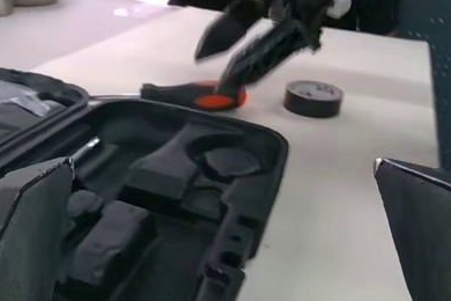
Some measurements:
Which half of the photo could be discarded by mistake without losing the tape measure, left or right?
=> left
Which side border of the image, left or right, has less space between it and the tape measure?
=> right
